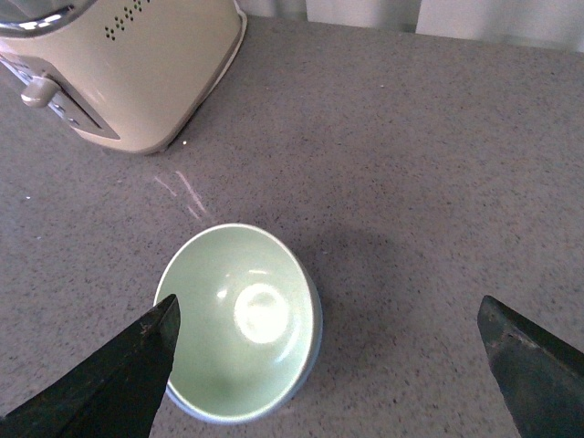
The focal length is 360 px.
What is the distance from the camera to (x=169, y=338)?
9.2 cm

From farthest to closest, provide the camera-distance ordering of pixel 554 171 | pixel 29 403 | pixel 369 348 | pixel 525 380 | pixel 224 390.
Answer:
1. pixel 554 171
2. pixel 369 348
3. pixel 224 390
4. pixel 525 380
5. pixel 29 403

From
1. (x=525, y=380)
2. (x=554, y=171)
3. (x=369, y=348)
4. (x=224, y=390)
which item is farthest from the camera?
(x=554, y=171)

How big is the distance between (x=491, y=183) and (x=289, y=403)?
26.9cm

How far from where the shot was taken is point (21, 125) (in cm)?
51.7

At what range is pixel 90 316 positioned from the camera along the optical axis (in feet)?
1.180

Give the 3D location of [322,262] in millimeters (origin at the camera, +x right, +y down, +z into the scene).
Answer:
(28, 37, 340)

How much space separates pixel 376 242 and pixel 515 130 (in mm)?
185

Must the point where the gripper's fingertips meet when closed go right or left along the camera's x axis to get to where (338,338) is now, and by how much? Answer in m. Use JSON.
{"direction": "right", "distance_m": 0.031}

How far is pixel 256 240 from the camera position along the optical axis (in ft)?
0.887

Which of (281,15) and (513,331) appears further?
(281,15)

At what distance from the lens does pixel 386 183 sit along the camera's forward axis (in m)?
0.364

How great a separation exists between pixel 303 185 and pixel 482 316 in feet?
0.962

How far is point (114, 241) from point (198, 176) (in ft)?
0.379

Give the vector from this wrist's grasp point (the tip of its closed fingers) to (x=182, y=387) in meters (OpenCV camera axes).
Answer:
(-0.087, 0.097, 0.161)

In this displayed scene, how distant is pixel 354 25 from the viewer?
18.84 inches

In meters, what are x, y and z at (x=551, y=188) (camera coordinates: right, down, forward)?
(0.237, -0.032, 0.329)

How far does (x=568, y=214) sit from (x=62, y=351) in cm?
48.4

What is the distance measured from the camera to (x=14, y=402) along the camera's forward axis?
335mm

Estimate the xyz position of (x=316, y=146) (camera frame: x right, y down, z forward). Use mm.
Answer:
(26, -85, 402)

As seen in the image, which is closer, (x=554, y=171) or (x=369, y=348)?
(x=369, y=348)

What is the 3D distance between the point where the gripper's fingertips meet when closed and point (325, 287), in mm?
232

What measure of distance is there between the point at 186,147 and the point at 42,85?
0.155m

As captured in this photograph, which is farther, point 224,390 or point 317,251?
point 317,251

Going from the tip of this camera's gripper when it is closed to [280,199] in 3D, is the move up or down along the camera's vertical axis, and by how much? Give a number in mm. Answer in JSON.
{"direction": "up", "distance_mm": 47}

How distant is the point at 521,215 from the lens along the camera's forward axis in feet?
1.060

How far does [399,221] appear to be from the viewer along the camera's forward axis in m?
0.343
